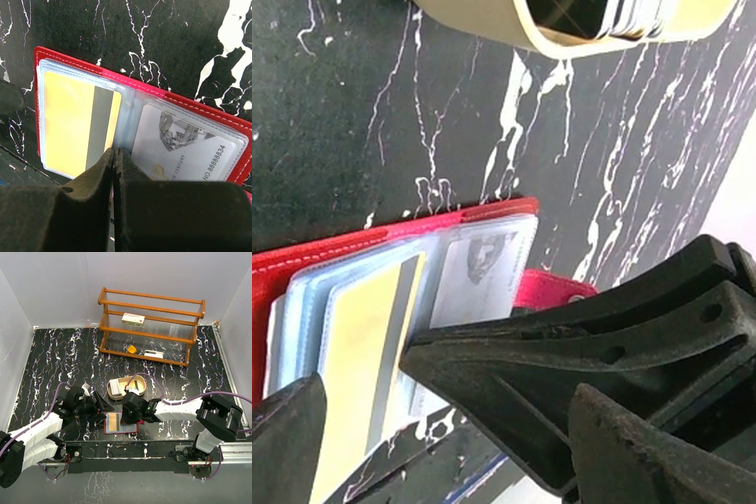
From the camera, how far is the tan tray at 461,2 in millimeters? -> About 125 mm
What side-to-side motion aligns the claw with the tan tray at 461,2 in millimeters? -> Right: 4 mm
